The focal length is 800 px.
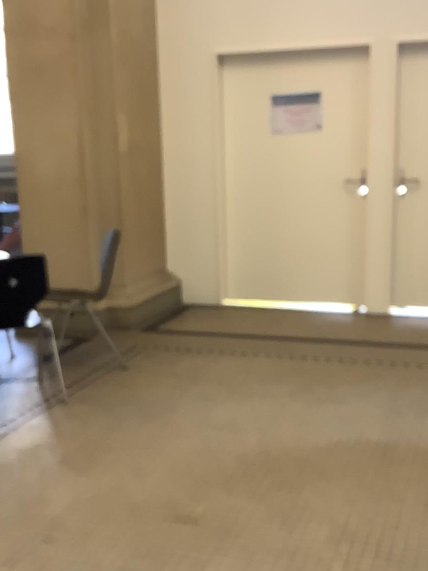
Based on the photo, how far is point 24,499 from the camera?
10.3 ft

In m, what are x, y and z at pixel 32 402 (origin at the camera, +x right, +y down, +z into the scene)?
(-0.98, 0.63, 4.31)

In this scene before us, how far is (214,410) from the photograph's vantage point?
413 centimetres

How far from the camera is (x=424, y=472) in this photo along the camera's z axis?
10.7 ft

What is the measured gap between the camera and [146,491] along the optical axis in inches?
125

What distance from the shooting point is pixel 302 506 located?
9.85ft

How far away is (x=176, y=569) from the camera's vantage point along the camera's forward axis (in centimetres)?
257

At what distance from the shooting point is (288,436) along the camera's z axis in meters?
3.74

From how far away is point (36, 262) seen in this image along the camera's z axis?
4.24 m

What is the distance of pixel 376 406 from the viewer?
4.09 meters
